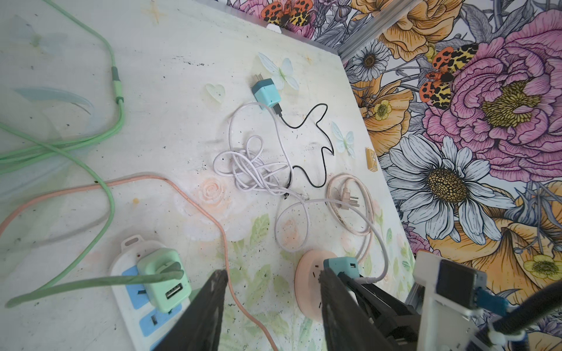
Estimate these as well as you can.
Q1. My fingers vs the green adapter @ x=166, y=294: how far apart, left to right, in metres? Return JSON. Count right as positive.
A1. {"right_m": -0.082}

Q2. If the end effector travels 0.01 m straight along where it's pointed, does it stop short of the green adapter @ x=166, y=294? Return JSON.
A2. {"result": true}

